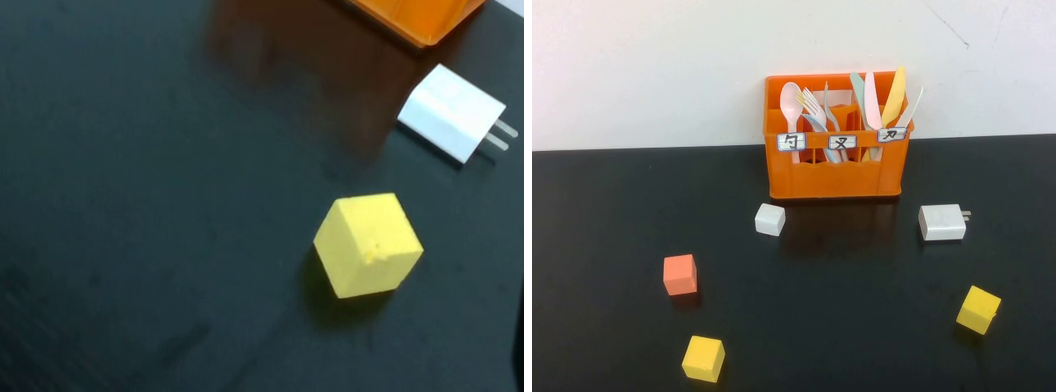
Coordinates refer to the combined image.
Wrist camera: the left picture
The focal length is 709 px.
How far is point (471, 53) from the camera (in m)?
0.54
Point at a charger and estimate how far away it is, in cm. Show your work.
Position in the image: (450, 114)
Endpoints: (441, 149), (481, 89)
Apparent span = √((481 − 441)² + (149 − 89)²) = 72 px
Physical span ≈ 4.8 cm
Depth = focal length × physical span ÷ apparent span = 709 × 4.8 ÷ 72 = 47.3 cm
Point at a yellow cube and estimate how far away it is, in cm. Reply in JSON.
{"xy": [369, 245], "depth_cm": 33.2}
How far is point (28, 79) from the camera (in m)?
0.39
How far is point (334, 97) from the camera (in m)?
0.46
